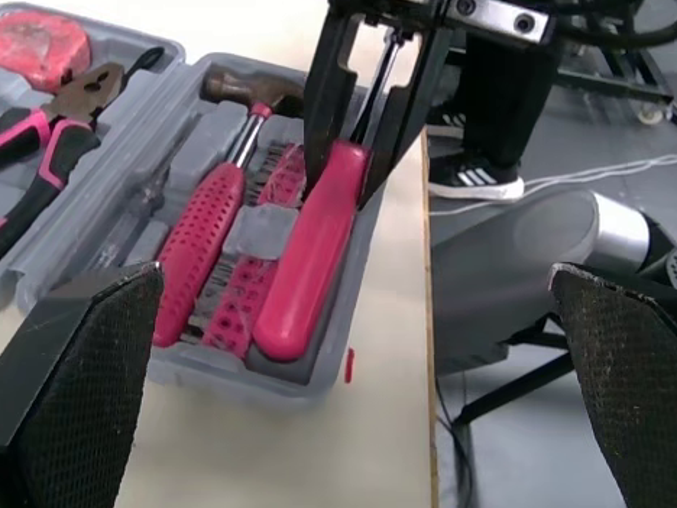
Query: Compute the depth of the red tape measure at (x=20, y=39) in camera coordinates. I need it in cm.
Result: 30.0 cm.
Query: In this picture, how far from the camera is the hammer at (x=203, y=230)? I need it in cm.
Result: 23.7 cm.
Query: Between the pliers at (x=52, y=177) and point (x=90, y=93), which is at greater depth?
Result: Point (x=90, y=93).
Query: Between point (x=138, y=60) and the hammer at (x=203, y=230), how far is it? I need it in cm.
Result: 14.2 cm.
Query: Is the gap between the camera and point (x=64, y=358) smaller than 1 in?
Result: No.
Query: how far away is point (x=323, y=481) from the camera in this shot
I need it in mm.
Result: 200 mm.
